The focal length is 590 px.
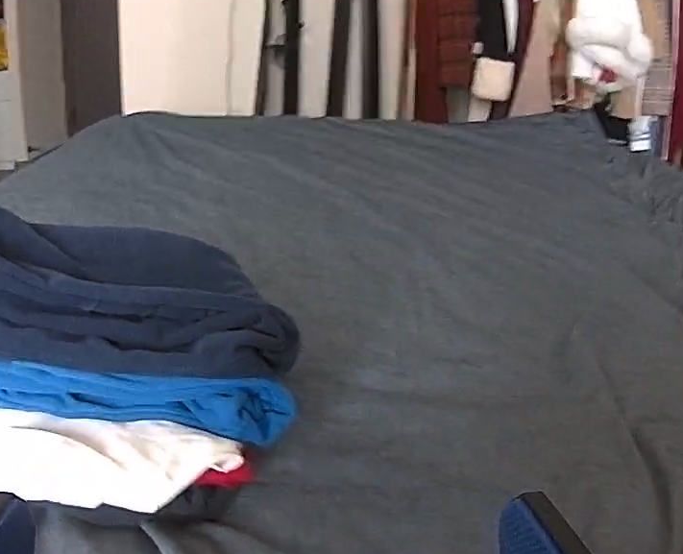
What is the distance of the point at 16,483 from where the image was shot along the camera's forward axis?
31.3cm

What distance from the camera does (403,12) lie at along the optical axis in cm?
190.5

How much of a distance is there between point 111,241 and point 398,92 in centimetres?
172.8

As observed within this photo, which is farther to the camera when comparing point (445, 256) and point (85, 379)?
point (445, 256)

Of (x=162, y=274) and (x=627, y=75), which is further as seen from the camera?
(x=627, y=75)

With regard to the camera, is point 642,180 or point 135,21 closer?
point 642,180

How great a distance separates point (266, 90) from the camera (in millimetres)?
2050

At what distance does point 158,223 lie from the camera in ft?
2.776

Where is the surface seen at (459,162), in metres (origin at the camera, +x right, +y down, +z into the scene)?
(0.268, -0.258, 1.302)

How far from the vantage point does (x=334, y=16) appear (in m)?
1.918

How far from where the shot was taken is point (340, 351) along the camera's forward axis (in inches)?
21.92

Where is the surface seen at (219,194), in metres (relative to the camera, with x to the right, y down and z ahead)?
(-0.205, -0.142, 0.988)

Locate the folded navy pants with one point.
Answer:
[100,295]

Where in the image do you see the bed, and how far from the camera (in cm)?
[465, 303], 67.2 cm

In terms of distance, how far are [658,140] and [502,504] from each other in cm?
173.3

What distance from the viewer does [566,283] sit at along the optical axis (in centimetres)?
75.2

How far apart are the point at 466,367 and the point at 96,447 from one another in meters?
0.349

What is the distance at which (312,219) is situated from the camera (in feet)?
2.916

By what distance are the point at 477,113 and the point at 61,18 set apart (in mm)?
2917
